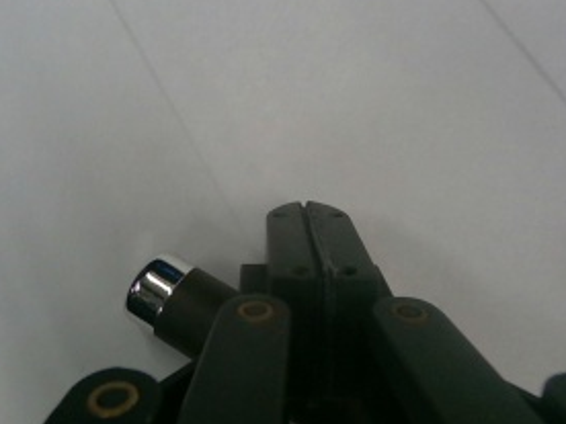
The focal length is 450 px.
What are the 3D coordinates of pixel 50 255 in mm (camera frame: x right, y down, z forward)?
(-67, 12, 125)

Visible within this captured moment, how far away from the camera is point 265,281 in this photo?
8.7 centimetres

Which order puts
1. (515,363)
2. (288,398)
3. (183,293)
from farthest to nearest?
(515,363) > (183,293) > (288,398)

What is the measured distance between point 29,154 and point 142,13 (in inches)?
2.20

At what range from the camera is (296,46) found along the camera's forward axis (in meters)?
0.131

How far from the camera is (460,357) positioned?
0.062 m

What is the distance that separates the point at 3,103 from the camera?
13.6 centimetres

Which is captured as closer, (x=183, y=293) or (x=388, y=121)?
(x=183, y=293)

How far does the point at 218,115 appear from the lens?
129mm

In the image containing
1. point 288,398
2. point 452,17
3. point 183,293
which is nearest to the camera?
point 288,398

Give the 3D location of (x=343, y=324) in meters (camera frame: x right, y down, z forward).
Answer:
(0.010, 0.019, 0.077)

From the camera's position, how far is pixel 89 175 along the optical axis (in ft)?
0.422

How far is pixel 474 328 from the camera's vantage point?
0.111 metres

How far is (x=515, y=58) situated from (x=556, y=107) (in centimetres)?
1.7

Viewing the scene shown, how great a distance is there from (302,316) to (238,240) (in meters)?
0.047

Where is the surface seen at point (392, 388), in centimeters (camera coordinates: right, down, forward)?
(1.5, 2.5, 6.3)

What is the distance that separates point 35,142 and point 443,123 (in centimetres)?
11.9

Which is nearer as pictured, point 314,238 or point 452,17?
point 314,238

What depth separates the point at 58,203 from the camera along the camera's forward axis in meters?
0.128

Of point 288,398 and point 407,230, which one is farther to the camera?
point 407,230

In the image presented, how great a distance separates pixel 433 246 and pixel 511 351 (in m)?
0.031

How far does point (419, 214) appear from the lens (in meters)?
0.118

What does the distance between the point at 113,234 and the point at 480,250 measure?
0.324ft
